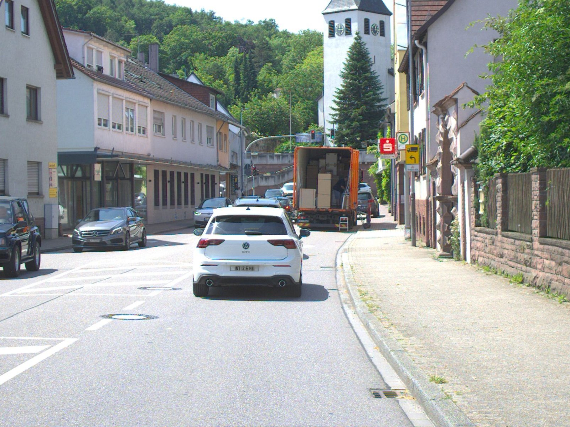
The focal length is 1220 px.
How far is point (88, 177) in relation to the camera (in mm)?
59330

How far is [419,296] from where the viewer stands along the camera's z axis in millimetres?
18608

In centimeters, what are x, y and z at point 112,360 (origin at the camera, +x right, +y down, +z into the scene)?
(-167, 141, 1178)

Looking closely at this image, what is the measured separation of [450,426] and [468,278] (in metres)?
14.0

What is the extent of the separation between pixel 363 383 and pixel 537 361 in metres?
1.76

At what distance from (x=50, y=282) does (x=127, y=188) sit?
1455 inches

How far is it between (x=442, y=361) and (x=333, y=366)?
3.50ft

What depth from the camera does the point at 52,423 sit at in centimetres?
846

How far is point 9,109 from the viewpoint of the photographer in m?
43.9

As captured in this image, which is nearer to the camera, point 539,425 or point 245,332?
point 539,425

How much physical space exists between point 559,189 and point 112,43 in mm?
43135

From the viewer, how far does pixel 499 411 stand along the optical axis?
8622mm

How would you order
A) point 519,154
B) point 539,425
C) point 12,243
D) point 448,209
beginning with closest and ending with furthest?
point 539,425
point 519,154
point 12,243
point 448,209

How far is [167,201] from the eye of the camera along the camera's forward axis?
222 feet

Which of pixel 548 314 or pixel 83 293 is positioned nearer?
pixel 548 314

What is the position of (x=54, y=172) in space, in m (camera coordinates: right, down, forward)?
(-9.13, -1.60, 48.26)

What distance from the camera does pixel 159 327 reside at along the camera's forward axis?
48.6ft

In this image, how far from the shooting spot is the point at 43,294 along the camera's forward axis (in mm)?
20024

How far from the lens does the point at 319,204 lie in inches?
2244

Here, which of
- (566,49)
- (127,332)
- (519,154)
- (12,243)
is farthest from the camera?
(12,243)

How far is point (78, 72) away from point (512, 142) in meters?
31.2

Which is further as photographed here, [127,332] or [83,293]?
[83,293]

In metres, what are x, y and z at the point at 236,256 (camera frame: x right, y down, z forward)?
(-0.74, 0.66, 18.82)
